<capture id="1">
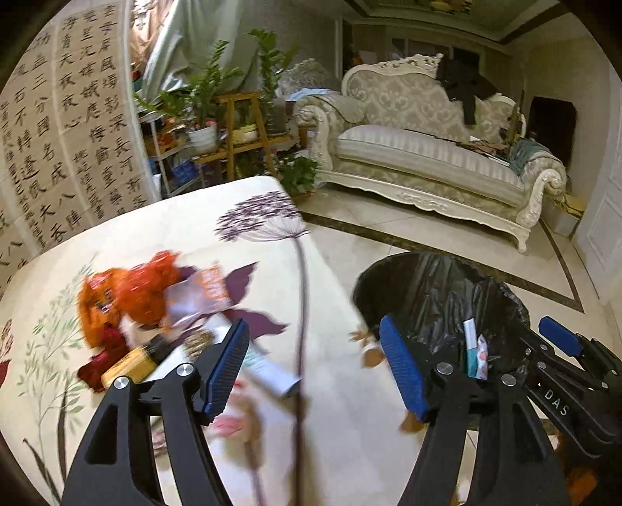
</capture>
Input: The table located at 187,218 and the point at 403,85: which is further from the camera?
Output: point at 403,85
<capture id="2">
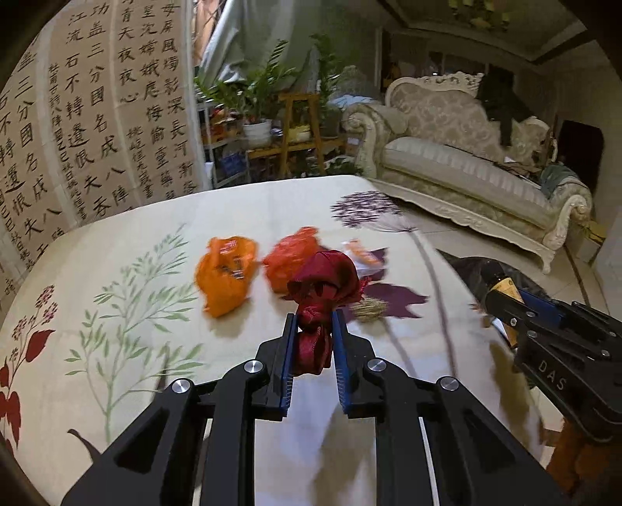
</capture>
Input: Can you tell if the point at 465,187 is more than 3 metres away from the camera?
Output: Nope.
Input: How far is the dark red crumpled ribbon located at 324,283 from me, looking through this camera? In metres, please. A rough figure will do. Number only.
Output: 0.12
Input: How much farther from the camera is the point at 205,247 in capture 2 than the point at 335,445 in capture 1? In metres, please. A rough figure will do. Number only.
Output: 0.16
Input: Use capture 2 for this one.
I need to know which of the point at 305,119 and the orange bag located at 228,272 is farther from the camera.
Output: point at 305,119
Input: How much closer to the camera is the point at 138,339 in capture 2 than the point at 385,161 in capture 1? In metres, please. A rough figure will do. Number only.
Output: 1.13
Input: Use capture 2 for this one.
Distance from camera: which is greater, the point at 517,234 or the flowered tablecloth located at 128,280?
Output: point at 517,234
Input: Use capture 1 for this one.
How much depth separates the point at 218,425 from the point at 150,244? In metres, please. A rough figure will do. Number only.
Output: 0.15
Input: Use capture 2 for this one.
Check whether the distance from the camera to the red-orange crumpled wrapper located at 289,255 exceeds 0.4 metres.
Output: Nope.
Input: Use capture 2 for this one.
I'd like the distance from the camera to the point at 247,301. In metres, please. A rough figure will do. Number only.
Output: 0.21
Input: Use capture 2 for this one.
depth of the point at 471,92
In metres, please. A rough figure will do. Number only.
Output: 1.29
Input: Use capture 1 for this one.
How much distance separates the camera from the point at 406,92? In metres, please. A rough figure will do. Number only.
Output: 1.46
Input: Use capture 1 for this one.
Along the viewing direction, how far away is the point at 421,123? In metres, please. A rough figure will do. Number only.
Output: 1.53
